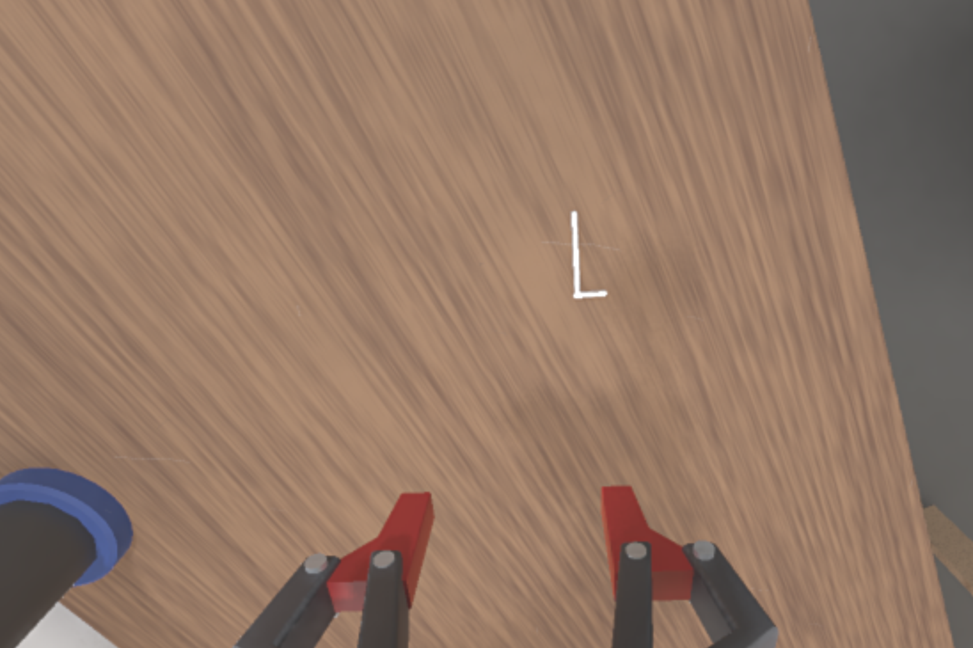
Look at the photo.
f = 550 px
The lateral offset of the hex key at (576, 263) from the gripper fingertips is 1.1 in to the right.
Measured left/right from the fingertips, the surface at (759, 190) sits 5.2 in to the right.
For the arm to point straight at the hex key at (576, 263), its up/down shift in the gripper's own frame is 0.4 in up.
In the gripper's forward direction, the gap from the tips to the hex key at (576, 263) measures 7.9 in.
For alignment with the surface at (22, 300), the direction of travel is left.
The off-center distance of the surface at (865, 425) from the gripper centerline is 9.2 in to the right.
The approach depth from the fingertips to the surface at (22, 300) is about 7.5 in.
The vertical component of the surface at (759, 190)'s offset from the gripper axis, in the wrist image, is 2.0 in up.
